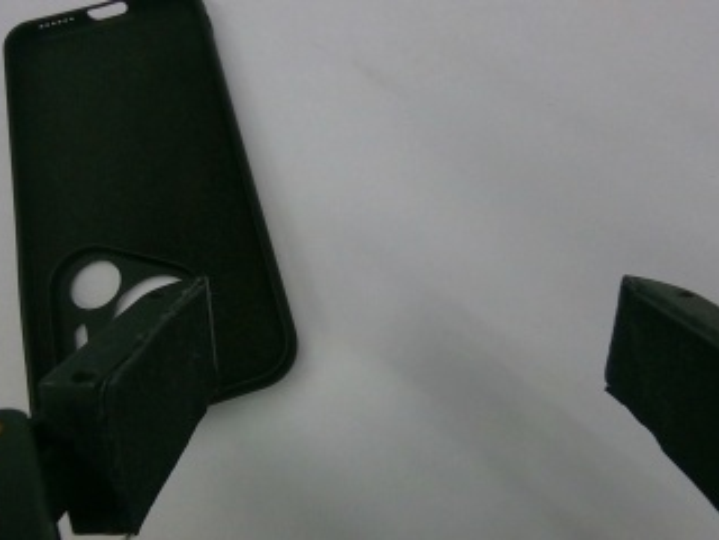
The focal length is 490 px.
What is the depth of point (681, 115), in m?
0.184
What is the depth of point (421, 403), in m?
0.153
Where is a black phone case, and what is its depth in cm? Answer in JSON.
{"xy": [133, 190], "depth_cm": 17.7}
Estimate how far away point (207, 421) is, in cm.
15.3
